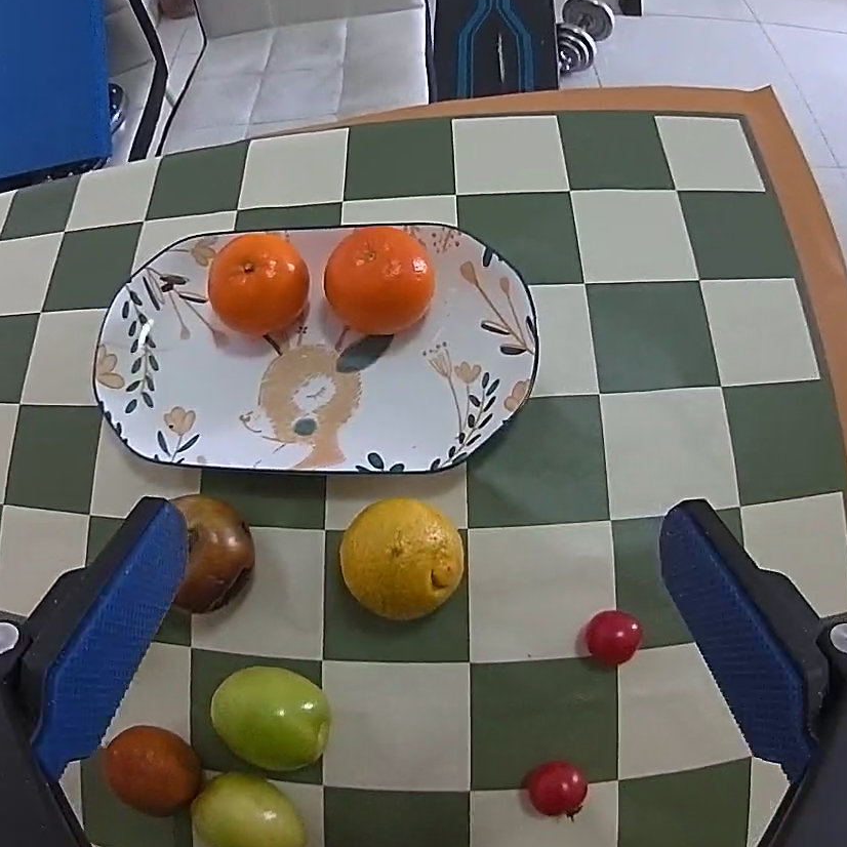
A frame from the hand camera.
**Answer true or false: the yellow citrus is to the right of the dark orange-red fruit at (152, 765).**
true

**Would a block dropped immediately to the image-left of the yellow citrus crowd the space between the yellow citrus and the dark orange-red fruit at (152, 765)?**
yes

